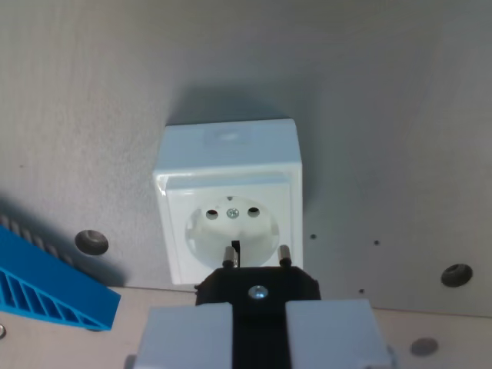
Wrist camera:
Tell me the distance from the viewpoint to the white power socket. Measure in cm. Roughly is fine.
19

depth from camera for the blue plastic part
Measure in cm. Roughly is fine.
23

